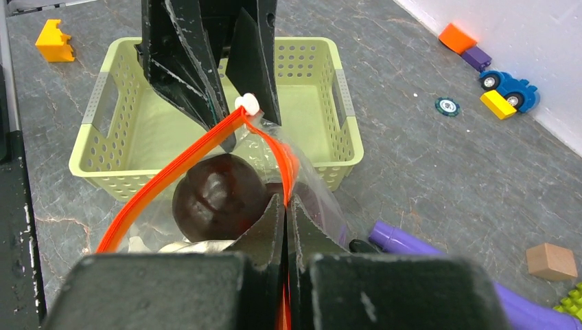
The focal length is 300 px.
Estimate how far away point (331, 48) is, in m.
0.400
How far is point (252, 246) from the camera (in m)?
0.083
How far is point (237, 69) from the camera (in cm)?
23.1
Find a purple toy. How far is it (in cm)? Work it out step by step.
Pixel: (475, 58)
Opposite edges: (466, 50), (487, 66)
Size in pixels = √((487 − 466)² + (66 − 50)²) = 26 px
Real size ≈ 4.6 cm
Depth = focal length × real size ÷ size in pixels = 300 × 4.6 ÷ 26 = 53.1 cm
